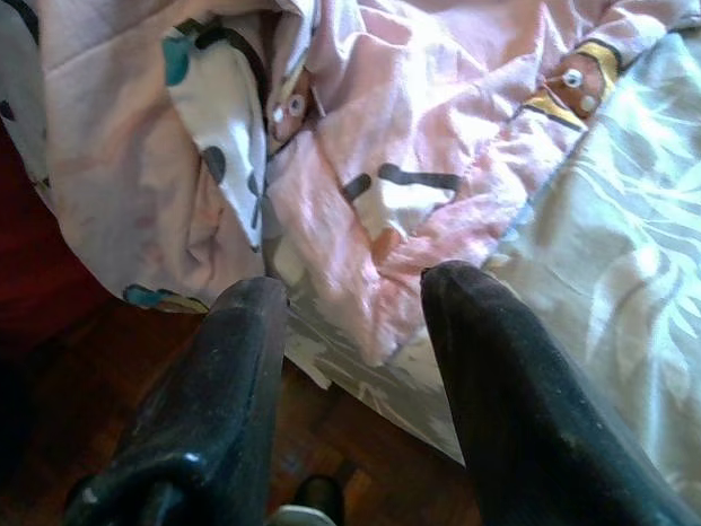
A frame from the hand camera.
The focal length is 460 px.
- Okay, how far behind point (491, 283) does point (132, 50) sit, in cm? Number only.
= 18.3
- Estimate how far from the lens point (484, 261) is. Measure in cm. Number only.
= 28.5
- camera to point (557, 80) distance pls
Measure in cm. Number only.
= 30.8
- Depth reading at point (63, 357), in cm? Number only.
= 82.4
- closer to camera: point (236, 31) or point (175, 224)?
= point (236, 31)
